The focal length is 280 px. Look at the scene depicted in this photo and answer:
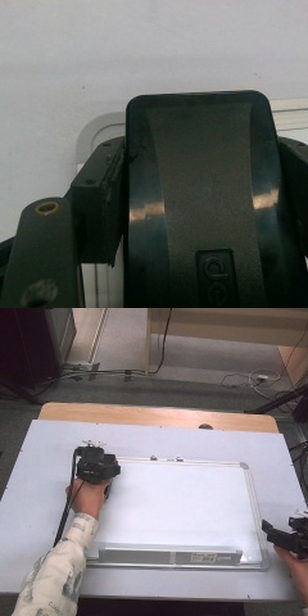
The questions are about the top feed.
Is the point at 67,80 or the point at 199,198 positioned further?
the point at 67,80

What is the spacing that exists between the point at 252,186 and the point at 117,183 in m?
0.040

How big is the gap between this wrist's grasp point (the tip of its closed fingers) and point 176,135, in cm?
2.3

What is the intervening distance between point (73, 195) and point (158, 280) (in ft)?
0.100

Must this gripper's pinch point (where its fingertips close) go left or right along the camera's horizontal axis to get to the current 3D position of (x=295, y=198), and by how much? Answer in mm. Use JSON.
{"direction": "right", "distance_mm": 25}

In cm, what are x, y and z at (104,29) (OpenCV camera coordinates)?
(-3.1, -7.9, 17.7)

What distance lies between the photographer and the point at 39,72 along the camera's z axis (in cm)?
16.2

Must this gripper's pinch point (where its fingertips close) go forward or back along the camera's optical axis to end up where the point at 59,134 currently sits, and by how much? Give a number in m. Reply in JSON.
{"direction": "forward", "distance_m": 0.034}

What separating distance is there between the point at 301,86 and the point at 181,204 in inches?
4.93

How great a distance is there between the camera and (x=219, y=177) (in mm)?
83

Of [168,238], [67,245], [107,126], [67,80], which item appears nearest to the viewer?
[67,245]

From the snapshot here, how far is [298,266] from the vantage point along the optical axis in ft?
0.238

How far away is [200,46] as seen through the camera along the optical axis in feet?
0.565

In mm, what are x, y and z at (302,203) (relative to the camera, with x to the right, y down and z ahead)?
(42, 14, 76)

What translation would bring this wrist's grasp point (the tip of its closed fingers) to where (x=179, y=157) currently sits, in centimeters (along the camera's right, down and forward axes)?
(-0.9, -0.1, -2.3)

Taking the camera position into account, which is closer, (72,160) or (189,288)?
(189,288)

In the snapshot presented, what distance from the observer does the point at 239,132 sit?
0.297ft

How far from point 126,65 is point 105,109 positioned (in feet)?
0.108

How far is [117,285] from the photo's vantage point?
9.5cm

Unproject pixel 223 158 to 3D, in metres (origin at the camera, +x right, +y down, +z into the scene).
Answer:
(0.022, 0.001, 0.086)

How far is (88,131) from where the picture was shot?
131mm

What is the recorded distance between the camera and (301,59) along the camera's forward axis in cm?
16.9

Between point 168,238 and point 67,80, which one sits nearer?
point 168,238

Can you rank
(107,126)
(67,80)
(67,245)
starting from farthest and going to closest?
(67,80) > (107,126) > (67,245)

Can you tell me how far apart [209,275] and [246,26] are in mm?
166

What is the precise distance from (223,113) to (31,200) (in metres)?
0.095

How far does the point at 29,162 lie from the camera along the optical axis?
138 mm
